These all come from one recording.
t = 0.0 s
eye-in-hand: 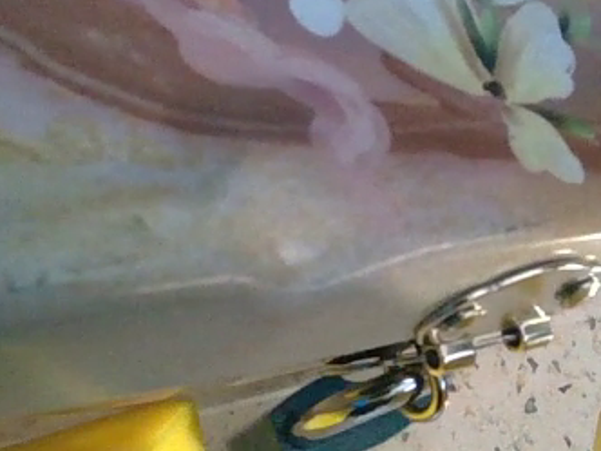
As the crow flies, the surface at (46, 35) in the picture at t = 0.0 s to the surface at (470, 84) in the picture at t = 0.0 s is 4 centimetres.
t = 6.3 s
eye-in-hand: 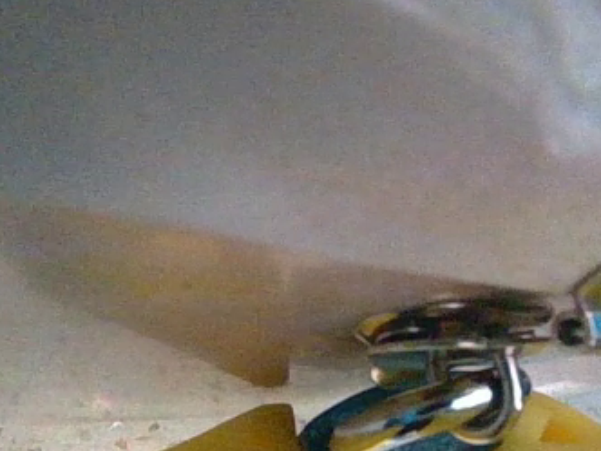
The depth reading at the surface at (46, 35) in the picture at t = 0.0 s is 5 centimetres.
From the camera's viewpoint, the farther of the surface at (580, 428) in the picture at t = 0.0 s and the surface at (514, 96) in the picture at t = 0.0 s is the surface at (580, 428) in the picture at t = 0.0 s.
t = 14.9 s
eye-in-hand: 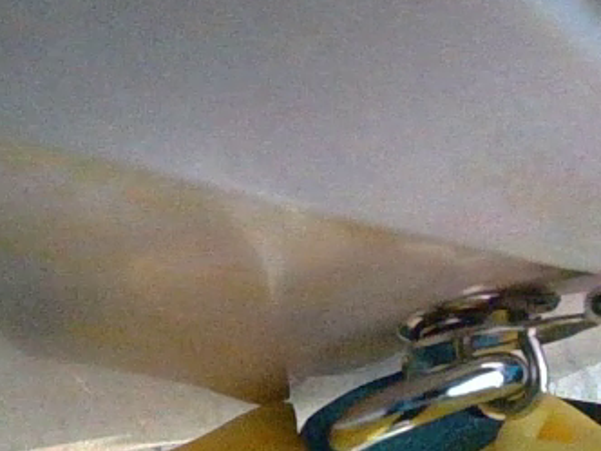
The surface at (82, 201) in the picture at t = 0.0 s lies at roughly 5 centimetres from the camera.
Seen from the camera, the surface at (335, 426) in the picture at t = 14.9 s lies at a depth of 8 centimetres.
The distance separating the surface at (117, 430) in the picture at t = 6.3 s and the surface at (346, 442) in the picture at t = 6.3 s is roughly 9 centimetres.
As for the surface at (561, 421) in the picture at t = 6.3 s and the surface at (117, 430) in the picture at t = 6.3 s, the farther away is the surface at (117, 430) in the picture at t = 6.3 s.
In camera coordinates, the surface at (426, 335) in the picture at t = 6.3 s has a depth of 8 centimetres.
